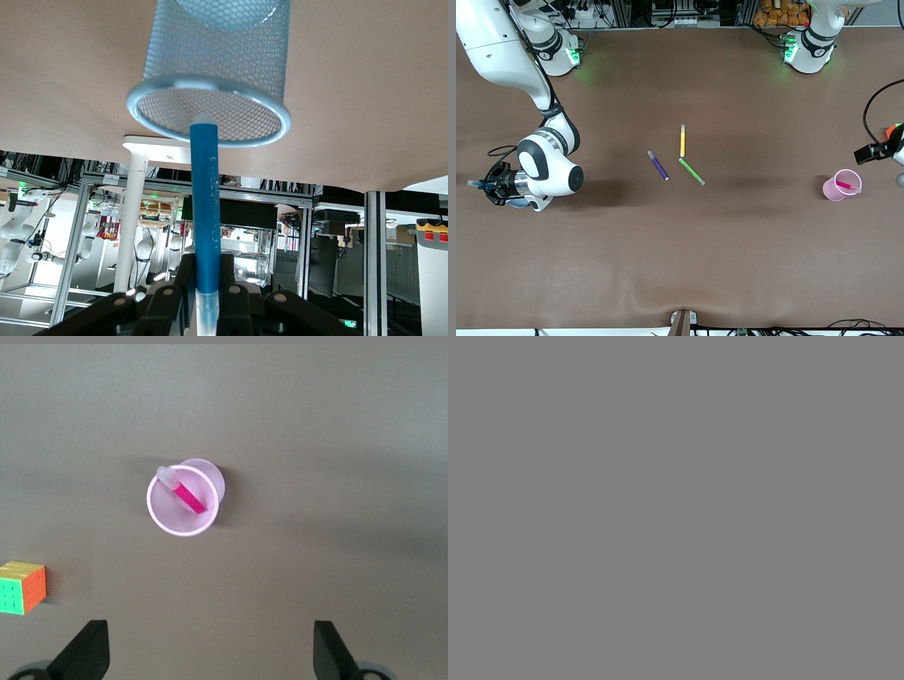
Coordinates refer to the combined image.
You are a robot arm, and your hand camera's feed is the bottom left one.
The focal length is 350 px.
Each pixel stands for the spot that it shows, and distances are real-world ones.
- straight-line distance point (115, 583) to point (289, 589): 11.3in
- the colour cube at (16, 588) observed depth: 21.2in
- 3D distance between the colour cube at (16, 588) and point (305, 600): 17.6in
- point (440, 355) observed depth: 17.4in
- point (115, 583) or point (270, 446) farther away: Point (115, 583)
